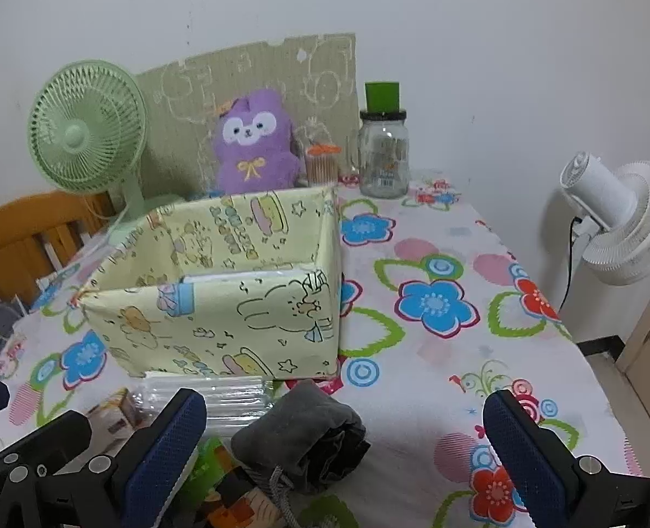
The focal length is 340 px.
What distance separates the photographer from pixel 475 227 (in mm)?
429

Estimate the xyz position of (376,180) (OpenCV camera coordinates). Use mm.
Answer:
(79, -132, 510)

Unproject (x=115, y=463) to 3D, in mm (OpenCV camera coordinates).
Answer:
(-54, 48, 61)

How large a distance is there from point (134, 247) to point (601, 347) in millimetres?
1500

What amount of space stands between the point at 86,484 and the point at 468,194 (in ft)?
2.43

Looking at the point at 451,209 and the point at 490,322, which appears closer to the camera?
the point at 490,322

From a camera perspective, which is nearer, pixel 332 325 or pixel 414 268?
pixel 332 325

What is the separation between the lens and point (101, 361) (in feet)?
0.92

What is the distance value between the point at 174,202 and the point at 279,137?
0.23 metres

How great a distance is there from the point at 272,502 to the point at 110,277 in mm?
219

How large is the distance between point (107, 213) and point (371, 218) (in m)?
0.59

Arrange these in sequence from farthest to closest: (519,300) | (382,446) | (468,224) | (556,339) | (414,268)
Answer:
(468,224) > (414,268) > (519,300) > (556,339) > (382,446)

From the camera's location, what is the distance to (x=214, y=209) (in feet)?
1.07

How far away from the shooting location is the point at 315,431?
0.16 metres

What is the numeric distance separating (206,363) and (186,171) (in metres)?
0.52

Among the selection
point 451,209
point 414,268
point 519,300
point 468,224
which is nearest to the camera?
point 519,300

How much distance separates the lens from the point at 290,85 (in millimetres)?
552

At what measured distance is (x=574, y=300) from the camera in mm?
853

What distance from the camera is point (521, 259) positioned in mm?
748

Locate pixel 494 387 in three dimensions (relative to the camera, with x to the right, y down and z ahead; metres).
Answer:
(0.128, 0.092, 0.218)

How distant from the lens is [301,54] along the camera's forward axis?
0.52 meters

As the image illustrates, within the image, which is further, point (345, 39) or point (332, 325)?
point (345, 39)

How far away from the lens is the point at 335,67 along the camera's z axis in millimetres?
534
